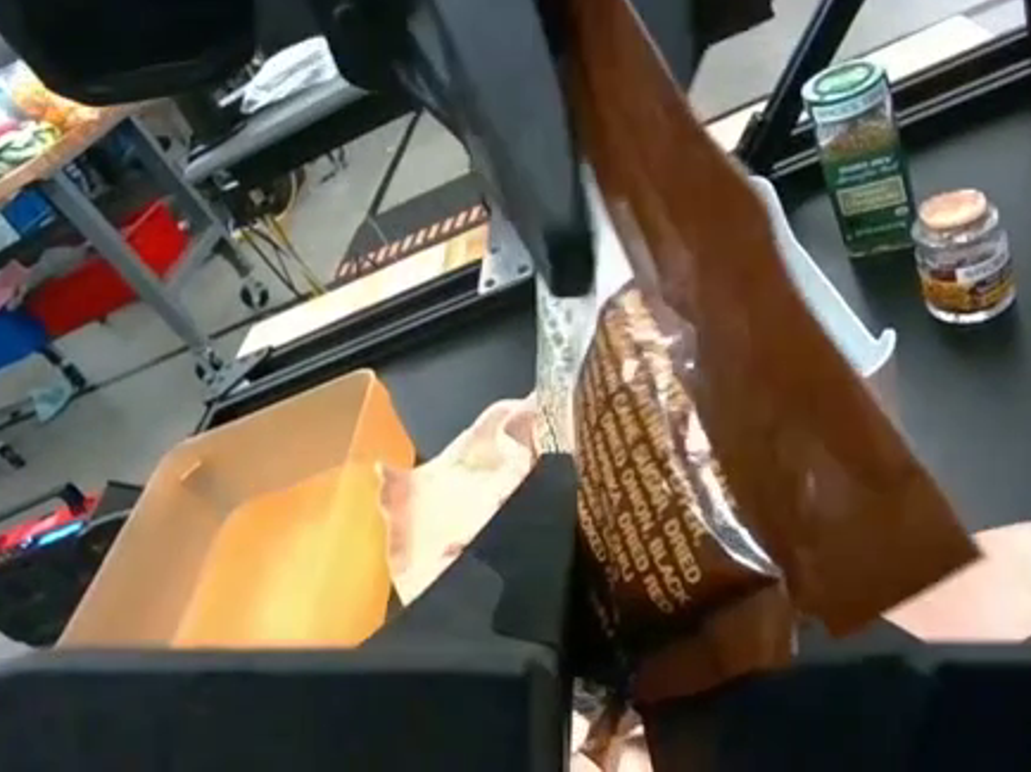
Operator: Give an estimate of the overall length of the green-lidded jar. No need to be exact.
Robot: 11 centimetres.
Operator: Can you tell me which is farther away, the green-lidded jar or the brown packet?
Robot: The green-lidded jar.
